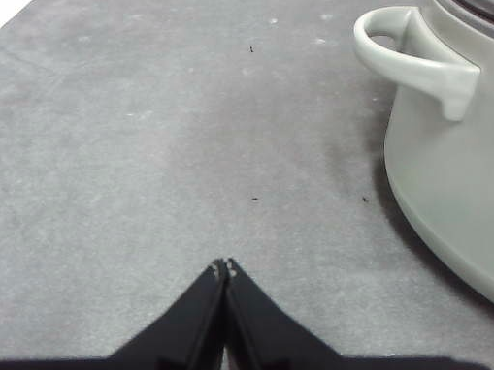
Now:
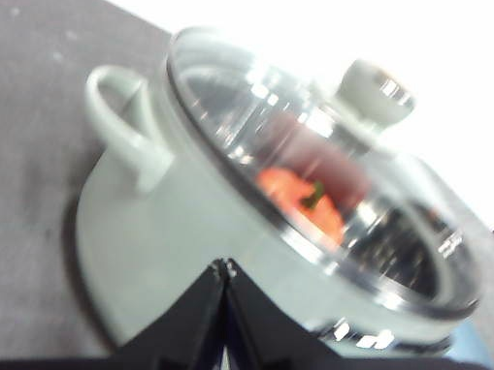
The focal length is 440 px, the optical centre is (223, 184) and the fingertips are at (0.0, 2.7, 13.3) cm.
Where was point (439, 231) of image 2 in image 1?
out of view
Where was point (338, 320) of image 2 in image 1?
out of view
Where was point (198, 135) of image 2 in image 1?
out of view
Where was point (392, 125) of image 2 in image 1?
out of view
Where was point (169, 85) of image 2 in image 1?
out of view
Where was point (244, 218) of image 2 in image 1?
out of view
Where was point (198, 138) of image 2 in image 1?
out of view
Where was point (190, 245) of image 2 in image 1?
out of view
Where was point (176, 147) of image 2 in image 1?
[477, 57]
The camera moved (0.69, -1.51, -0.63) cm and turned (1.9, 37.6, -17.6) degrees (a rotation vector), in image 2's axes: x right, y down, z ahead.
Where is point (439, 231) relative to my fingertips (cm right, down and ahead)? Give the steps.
In image 1: out of view, so can't triangulate
Estimated depth ≈ 33.1 cm
Right of the camera ≈ 16.1 cm
Down from the camera ≈ 3.5 cm
Offset = (right, down, depth) - fingertips = (16.1, 3.5, 33.1) - (0.0, 2.7, 13.3) = (16.1, 0.8, 19.8) cm
Would the fingertips close on that exact spot? no
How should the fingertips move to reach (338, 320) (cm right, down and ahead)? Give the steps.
In image 1: out of view, so can't triangulate
Estimated depth ≈ 19.8 cm
Right of the camera = (x - centre x) × depth / focal length = (338 - 223) × 19.8 / 440 = 5.2 cm
Down from the camera = (y - centre y) × depth / focal length = (320 - 184) × 19.8 / 440 = 6.1 cm
Offset = (right, down, depth) - fingertips = (5.2, 6.1, 19.8) - (0.0, 2.7, 13.3) = (5.2, 3.4, 6.5) cm
Would the fingertips close on that exact spot? no
